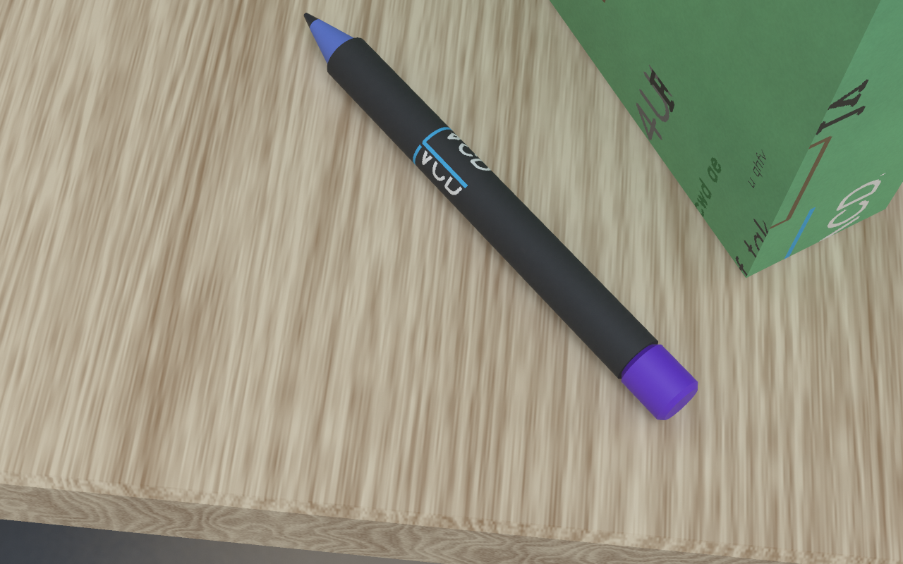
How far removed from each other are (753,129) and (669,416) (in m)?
0.056

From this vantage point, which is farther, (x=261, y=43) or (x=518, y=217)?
(x=261, y=43)

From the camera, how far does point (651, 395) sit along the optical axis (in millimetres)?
240

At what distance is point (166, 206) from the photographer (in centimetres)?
26.6

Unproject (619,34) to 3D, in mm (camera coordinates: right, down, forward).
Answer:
(35, -51, 265)

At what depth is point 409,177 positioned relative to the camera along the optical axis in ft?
0.886

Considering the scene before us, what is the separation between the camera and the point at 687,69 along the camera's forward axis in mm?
244

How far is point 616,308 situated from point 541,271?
0.054 feet

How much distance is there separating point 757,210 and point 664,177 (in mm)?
32

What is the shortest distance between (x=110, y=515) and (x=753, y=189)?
0.140m

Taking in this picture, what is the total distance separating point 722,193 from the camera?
0.830ft

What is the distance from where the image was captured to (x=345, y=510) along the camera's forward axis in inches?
9.38

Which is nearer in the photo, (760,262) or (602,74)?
(760,262)

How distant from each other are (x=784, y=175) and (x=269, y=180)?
0.105 metres

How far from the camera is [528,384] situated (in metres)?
0.249

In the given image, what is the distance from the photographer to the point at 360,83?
0.269m

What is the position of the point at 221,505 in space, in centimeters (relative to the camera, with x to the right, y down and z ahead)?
(-4.3, 4.2, 24.0)

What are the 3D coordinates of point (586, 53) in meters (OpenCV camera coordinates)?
(0.030, -0.051, 0.285)

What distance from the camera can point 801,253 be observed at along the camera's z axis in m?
0.263

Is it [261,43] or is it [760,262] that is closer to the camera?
[760,262]
